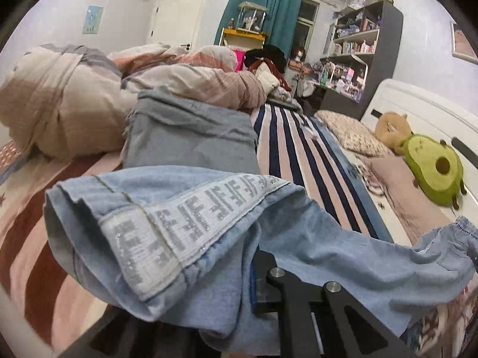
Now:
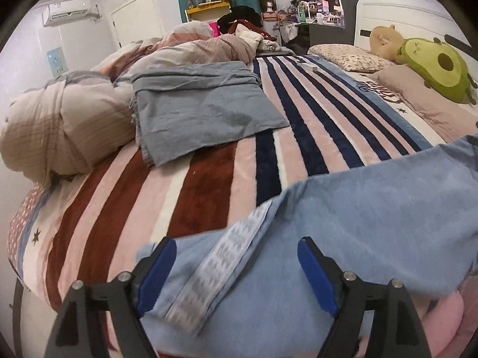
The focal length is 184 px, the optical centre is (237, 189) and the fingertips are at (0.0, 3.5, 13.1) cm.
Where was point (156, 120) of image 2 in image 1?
[144, 152]
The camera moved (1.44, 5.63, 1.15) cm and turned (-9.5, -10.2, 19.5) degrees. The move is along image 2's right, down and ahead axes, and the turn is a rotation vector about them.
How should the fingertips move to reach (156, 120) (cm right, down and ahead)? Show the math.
Same point in image 1: (144, 152)
Lens distortion: too large to triangulate
Estimated depth ≈ 27.0 cm
Right of the camera ≈ -13.5 cm
Down from the camera ≈ -11.5 cm
Offset = (right, down, depth) - fingertips = (-13.5, -11.5, 27.0) - (0.0, 3.5, 13.1) = (-13.5, -15.0, 13.9) cm
Would the fingertips close on that exact spot? no
